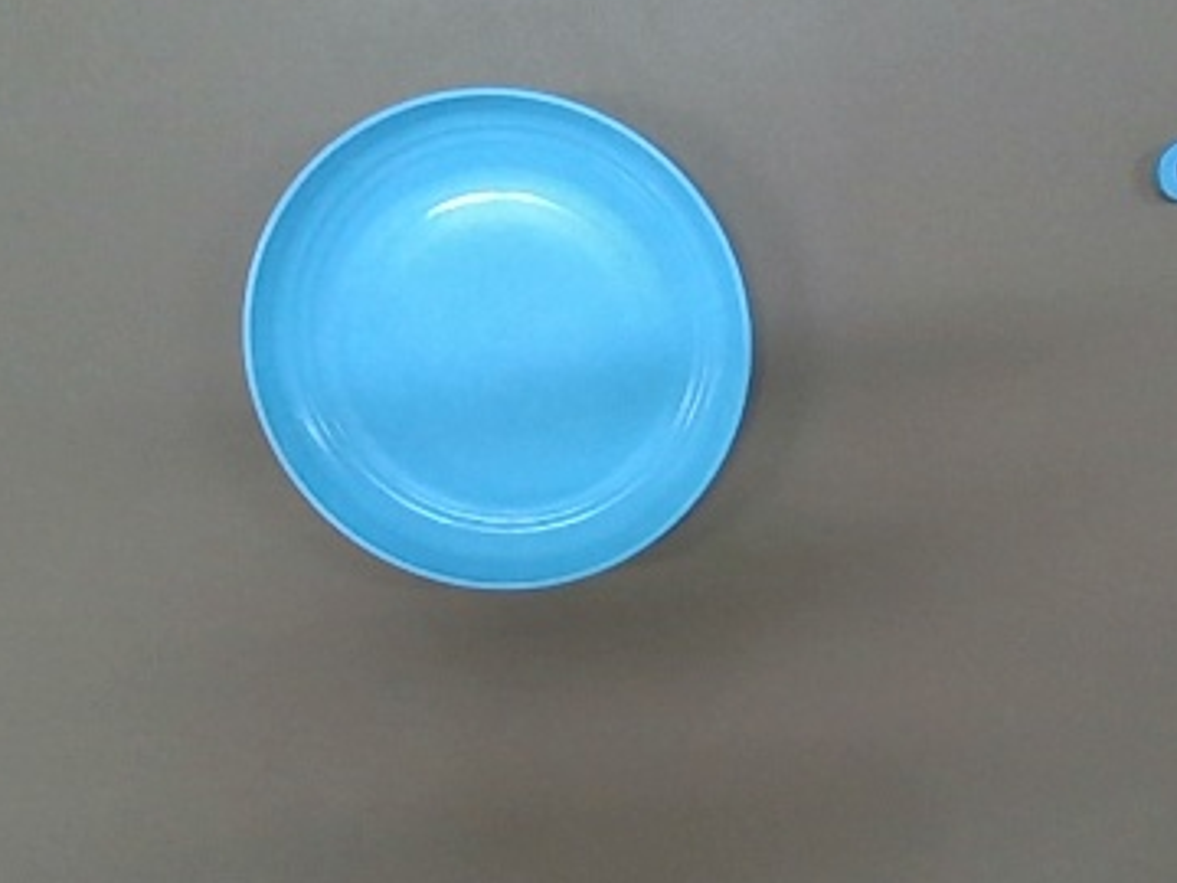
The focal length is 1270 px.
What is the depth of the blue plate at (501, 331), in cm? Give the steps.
Real size: about 19.6 cm
Opposite edges: (246, 338), (750, 338)
Size in the image = 750 - 246 = 504 px
Depth = focal length * real size / size in the image = 1270 * 19.6 / 504 = 49.4 cm
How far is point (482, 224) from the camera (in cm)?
50.1
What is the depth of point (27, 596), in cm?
54.5
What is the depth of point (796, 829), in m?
0.577
